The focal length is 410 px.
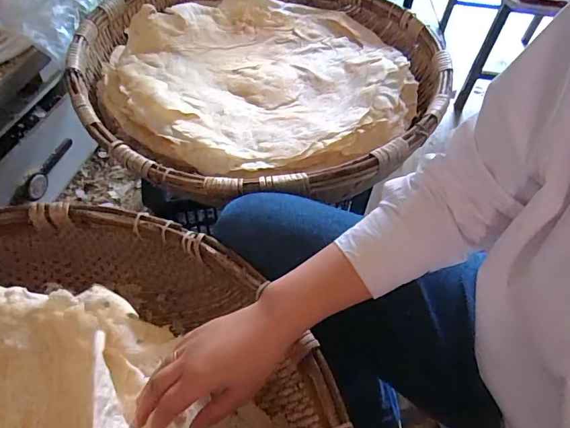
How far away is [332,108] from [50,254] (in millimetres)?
498

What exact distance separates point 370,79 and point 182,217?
437 mm

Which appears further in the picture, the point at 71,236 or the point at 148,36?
the point at 148,36

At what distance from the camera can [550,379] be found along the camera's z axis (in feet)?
0.916

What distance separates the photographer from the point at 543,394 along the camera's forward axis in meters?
0.287

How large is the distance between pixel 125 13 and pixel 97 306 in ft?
1.935

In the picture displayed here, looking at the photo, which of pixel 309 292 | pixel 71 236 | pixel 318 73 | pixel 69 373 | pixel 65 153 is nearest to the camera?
pixel 309 292

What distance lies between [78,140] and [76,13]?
283 millimetres

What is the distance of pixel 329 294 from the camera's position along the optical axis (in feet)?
1.296

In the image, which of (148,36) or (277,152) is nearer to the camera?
(277,152)

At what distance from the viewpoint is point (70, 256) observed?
22.20 inches

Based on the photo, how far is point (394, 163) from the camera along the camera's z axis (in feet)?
2.029

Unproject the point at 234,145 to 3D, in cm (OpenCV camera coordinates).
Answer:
(-7.9, -10.7, 62.0)

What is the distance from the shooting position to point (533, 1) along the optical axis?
3.461ft

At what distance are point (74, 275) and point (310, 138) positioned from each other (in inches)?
15.87

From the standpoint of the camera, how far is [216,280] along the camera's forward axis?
0.536 m

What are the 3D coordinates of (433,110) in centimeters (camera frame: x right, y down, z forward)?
(23.9, -16.7, 64.6)

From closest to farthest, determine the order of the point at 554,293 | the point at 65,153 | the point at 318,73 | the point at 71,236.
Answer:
the point at 554,293
the point at 71,236
the point at 318,73
the point at 65,153

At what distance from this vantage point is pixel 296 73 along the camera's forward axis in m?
0.785

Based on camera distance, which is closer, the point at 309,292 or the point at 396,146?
the point at 309,292

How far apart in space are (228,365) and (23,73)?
0.700 metres

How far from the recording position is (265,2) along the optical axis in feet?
2.935

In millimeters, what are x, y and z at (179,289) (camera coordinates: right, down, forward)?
(-147, 102, 566)
